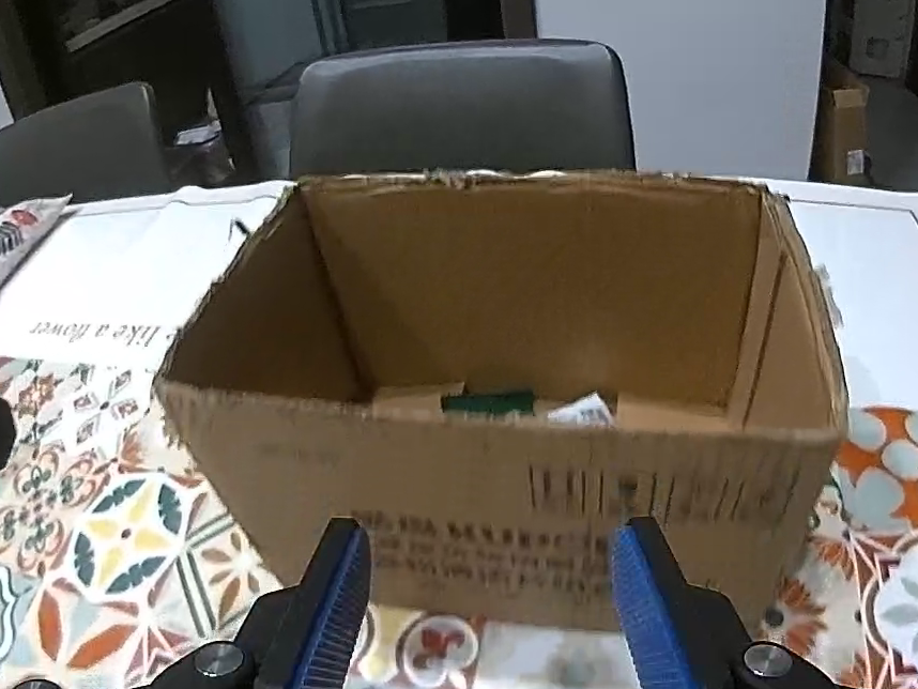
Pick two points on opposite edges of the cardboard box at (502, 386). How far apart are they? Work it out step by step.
Actual size ≈ 19.8 cm
Endpoints: (502, 177), (502, 617)
Size in the image = 617 − 177 = 440 px
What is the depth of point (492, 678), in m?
0.273
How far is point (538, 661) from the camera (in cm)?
27.6
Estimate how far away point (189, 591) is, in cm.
31.8
